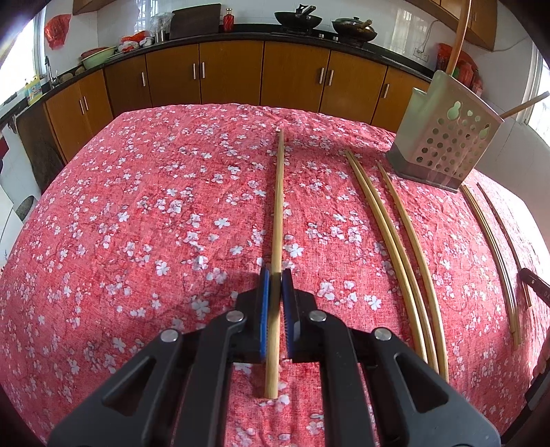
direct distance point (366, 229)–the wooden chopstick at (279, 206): 8 centimetres.
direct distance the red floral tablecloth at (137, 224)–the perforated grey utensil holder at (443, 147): 33 centimetres.
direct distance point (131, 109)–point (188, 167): 154 centimetres.
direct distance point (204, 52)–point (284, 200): 129 centimetres.
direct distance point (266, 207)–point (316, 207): 4 centimetres.
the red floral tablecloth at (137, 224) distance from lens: 15 centimetres.
